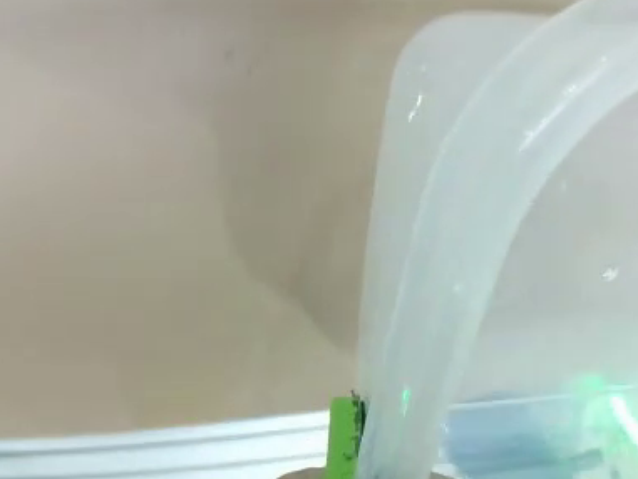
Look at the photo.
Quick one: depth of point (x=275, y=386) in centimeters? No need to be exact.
25

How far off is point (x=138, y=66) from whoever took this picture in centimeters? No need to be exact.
19

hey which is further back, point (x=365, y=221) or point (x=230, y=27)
point (x=365, y=221)

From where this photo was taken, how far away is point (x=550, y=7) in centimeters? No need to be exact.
19

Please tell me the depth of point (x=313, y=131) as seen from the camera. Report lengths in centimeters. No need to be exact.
20

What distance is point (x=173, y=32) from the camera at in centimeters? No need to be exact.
18

